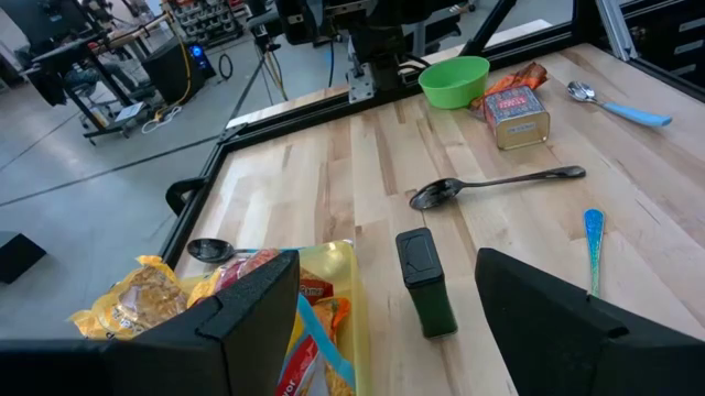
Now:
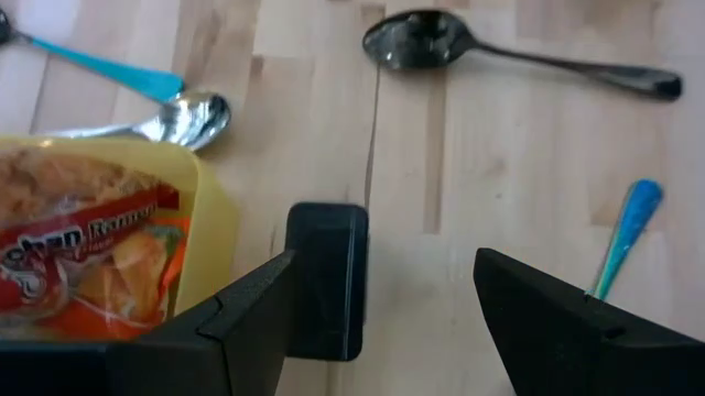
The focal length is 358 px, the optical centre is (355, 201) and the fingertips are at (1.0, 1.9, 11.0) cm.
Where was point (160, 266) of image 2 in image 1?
[330, 317]
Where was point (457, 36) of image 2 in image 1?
[457, 186]
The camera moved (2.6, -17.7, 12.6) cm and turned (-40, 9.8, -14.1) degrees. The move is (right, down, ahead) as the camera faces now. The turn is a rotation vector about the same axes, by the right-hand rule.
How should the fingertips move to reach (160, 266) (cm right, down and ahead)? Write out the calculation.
Match in image 1: (330, 317)
Lens distortion: small
Corrected for the turn = (330, 317) rotated by (40, -9.8, 14.1) degrees = (267, 38)
Shift in y = 38 - 266 = -228 px
Pixels from centre = 38 - 201 = -163 px
Depth = (focal length * move down - pixels from centre * move ahead) / shift = (358 * (-17.7) - (-163) * 12.6) / (-228) = (-6336.6 - (-2053.8)) / (-228) = -4282.8 / (-228) = 18.8 cm
Right of the camera ~ -10.4 cm
Down from the camera ~ 3.5 cm
From the fingertips = (right, down, depth) - fingertips = (-10.4, 3.5, 18.8) - (1.0, 1.9, 11.0) = (-11.4, 1.6, 7.8) cm
Between the fingers? no
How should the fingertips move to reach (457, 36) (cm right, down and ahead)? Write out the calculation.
Match in image 1: (457, 186)
Lens distortion: small
Corrected for the turn = (457, 186) rotated by (40, -9.8, 14.1) degrees = (450, -85)
Shift in y = -85 - 36 = -121 px
Pixels from centre = -85 - 201 = -286 px
Depth = (focal length * move down - pixels from centre * move ahead) / shift = (358 * (-17.7) - (-286) * 12.6) / (-121) = (-6336.6 - (-3603.6)) / (-121) = -2733 / (-121) = 22.6 cm
Right of the camera = (x - centre x) * depth / focal length = (457 - 355) * 22.6 / 358 = 6.4 cm
Down from the camera = (y - centre y) * depth / focal length = (36 - 201) * 22.6 / 358 = -10.4 cm
From the fingertips = (right, down, depth) - fingertips = (6.4, -10.4, 22.6) - (1.0, 1.9, 11.0) = (5.4, -12.3, 11.6) cm
Between the fingers? no
